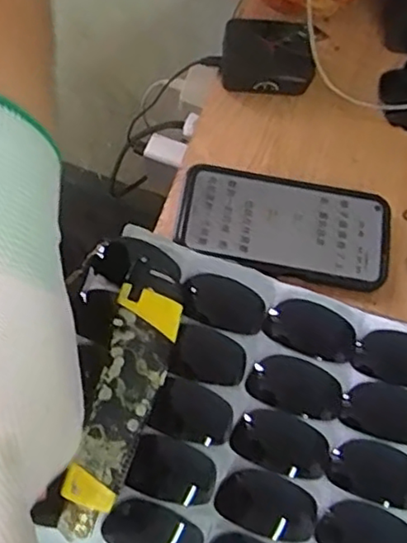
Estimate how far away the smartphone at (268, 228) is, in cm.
48.8
